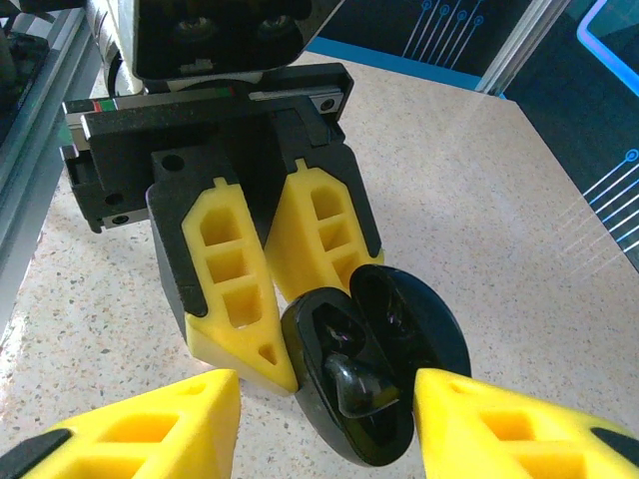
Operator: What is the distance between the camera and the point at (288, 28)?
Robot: Approximately 0.108 meters.
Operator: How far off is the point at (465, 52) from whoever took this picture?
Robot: Approximately 0.765 meters.
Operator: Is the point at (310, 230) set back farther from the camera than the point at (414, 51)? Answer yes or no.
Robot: No.
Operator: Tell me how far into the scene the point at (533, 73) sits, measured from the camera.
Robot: Approximately 0.737 meters.
